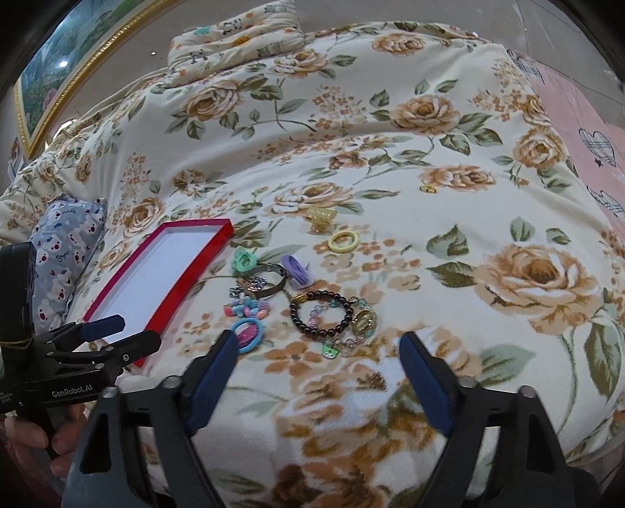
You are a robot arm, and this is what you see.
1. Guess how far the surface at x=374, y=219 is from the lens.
326 mm
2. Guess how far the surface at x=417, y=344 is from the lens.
97 mm
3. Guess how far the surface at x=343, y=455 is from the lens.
128 mm
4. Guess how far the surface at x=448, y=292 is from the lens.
207 mm
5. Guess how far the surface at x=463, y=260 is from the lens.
231 mm
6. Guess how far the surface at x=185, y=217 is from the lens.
528 mm
